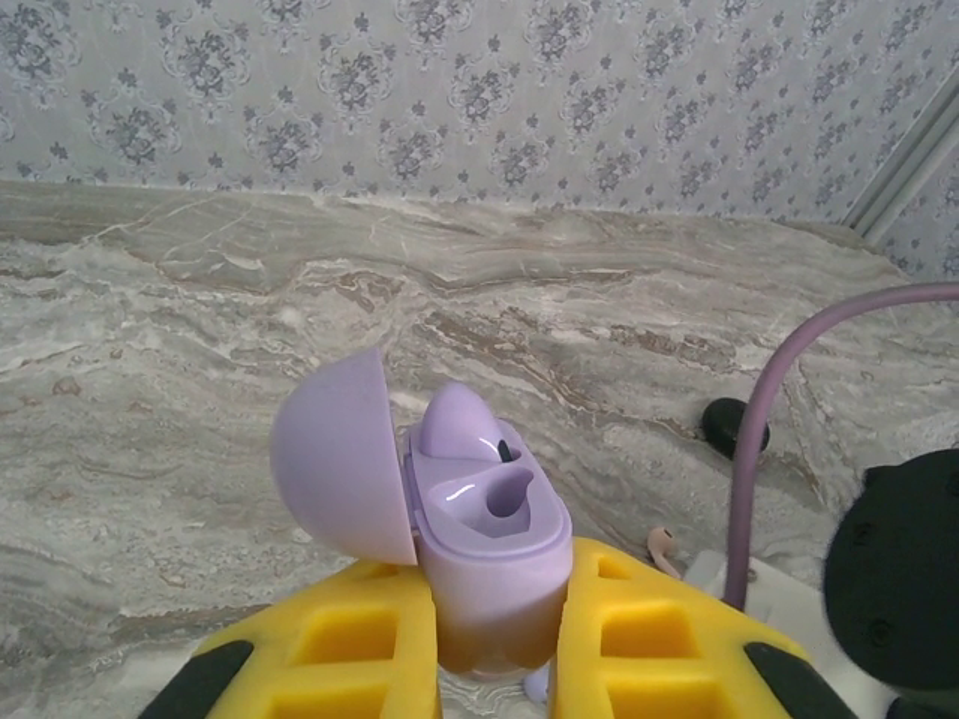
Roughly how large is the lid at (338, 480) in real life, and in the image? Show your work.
True span ≈ 2.5 cm
Edge pixels: (319, 370), (351, 555)
Span in pixels = √((351 - 319)² + (555 - 370)²) = 188 px
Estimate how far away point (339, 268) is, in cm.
47.5
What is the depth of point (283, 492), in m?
0.074
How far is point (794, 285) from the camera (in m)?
0.642
